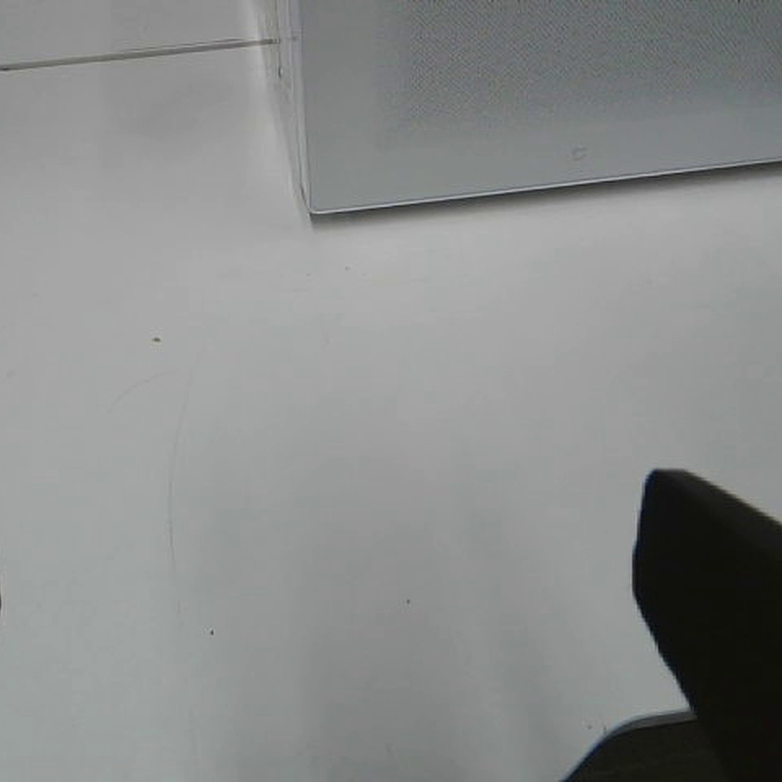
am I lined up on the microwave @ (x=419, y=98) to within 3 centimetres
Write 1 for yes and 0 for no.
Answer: 0
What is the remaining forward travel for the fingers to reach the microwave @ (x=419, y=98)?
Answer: 14.5 inches ahead.
